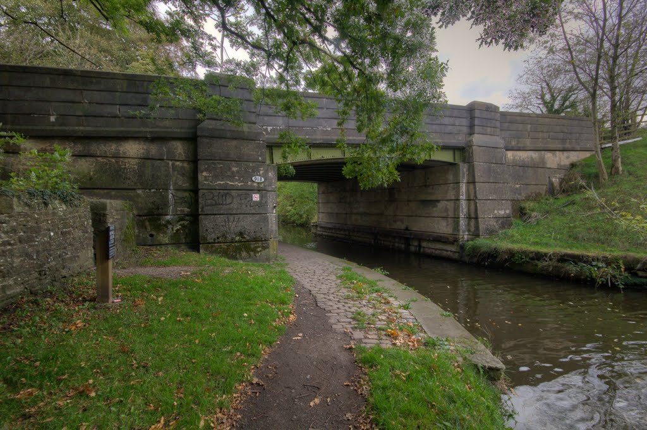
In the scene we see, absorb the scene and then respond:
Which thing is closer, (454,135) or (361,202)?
(454,135)

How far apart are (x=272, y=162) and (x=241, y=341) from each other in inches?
272

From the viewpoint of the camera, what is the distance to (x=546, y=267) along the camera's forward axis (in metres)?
9.18

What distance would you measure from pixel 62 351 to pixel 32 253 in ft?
6.91

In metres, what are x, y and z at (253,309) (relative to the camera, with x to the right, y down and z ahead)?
(-1.04, 1.40, 4.69)

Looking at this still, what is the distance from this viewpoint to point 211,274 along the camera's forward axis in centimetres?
607

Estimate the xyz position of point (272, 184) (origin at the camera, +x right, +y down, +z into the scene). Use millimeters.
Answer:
(-1557, -926, 9531)

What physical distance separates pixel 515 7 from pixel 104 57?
16.9 meters

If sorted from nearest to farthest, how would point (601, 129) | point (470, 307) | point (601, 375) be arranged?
point (601, 375), point (470, 307), point (601, 129)

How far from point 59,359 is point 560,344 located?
22.5ft

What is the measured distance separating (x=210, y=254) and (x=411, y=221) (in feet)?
31.4

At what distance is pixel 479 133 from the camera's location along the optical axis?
39.8 ft

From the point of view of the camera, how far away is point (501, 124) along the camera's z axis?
12.6 metres

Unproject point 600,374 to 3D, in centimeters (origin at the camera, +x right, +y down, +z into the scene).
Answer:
(382, 219, 435)

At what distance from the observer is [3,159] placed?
22.3 feet

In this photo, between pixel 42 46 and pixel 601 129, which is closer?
pixel 42 46

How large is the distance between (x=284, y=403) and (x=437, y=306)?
3.79 metres

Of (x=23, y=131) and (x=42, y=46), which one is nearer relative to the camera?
(x=23, y=131)

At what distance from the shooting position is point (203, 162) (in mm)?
8266

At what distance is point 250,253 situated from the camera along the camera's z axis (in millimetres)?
8734

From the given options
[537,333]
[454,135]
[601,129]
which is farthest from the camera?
[601,129]

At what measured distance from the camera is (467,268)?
36.3 ft

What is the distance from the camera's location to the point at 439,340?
13.8 ft
